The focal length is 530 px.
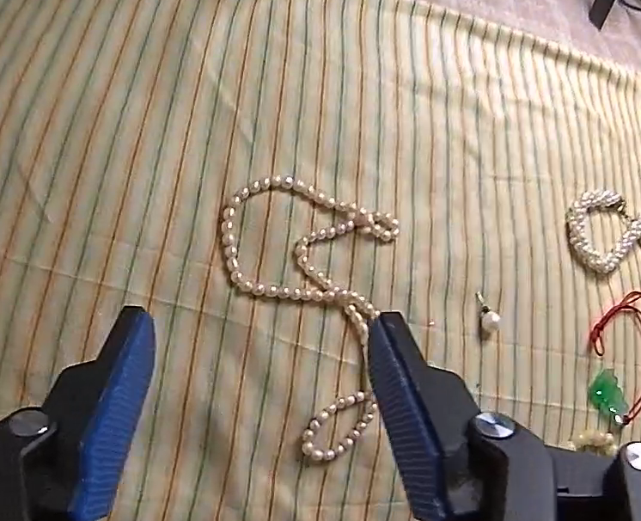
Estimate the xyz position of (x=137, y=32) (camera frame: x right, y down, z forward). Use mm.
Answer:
(-80, -99, 207)

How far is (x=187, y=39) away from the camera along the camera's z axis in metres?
0.214

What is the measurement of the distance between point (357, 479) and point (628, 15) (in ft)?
1.363

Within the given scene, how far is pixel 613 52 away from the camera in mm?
331

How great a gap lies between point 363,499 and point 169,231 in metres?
0.124

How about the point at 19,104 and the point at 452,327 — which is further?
the point at 452,327

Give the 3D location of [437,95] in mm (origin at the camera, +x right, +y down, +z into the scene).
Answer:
(60, -80, 251)

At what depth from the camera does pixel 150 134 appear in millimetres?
197

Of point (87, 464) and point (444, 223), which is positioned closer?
point (87, 464)

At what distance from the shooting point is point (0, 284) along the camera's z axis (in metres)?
0.162

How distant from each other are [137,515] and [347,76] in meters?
0.204

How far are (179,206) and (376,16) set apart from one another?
0.488 ft

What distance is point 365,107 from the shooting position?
0.233m

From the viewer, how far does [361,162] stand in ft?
0.738

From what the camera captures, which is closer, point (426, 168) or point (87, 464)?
point (87, 464)

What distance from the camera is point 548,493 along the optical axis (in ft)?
0.223

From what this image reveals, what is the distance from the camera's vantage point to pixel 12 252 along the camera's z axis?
166 mm
